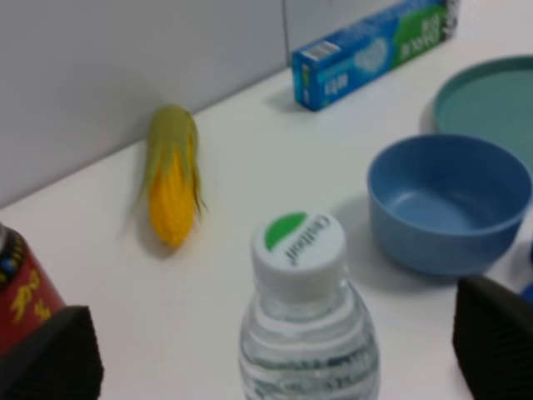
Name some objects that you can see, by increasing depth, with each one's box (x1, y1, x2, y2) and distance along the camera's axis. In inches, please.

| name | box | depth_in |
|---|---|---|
| red can | [0, 225, 65, 357] | 10.6 |
| blue bowl | [368, 134, 533, 277] | 15.7 |
| yellow corn cob | [140, 106, 202, 248] | 15.7 |
| green plate | [434, 57, 533, 171] | 20.0 |
| blue toothpaste box | [292, 0, 460, 111] | 20.2 |

